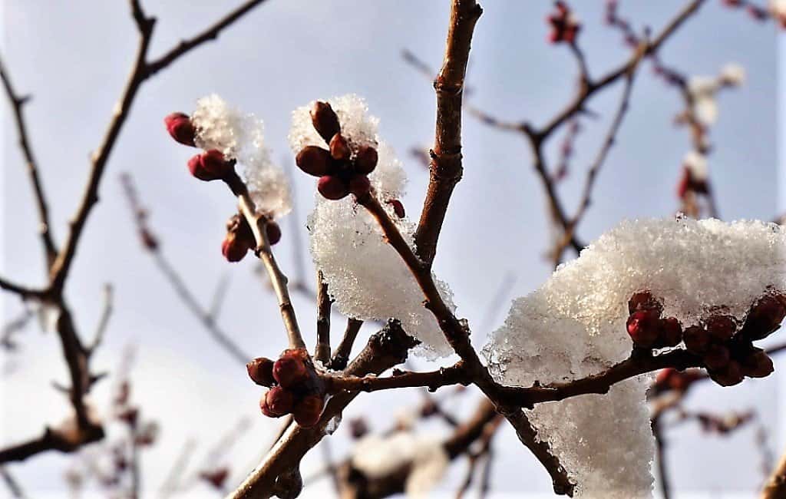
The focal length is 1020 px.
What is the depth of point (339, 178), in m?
0.130
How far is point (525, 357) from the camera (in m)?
0.142
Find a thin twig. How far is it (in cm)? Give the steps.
Location: (322, 322)
Opposite edges: (321, 270), (323, 365)
Span in the image = sqrt((323 - 321)**2 + (365 - 270)**2) = 95 px
Actual span ~ 1.4 cm
Distance = focal length * actual span / span in the image = 1020 * 1.4 / 95 = 15.0 cm
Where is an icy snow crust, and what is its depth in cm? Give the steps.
Location: (362, 236)
Opposite edges: (327, 100), (417, 352)
Span in the image = sqrt((417 - 327)**2 + (352 - 100)**2) = 268 px
Actual span ~ 3.8 cm
Distance = focal length * actual span / span in the image = 1020 * 3.8 / 268 = 14.5 cm
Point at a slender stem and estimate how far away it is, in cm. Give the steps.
Location: (267, 259)
Opposite edges: (234, 174), (302, 347)
Span in the image = sqrt((302 - 234)**2 + (347 - 174)**2) = 186 px
Actual span ~ 3.1 cm
Distance = focal length * actual span / span in the image = 1020 * 3.1 / 186 = 17.0 cm
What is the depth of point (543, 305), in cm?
14.1
